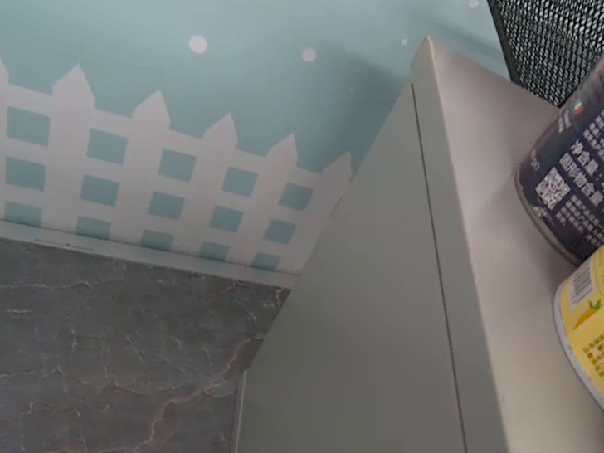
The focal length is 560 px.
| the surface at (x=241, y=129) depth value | 546mm |
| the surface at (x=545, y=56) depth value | 360mm |
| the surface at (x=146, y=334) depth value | 536mm |
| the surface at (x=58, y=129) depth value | 532mm |
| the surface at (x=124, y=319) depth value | 539mm |
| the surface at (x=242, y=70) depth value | 506mm |
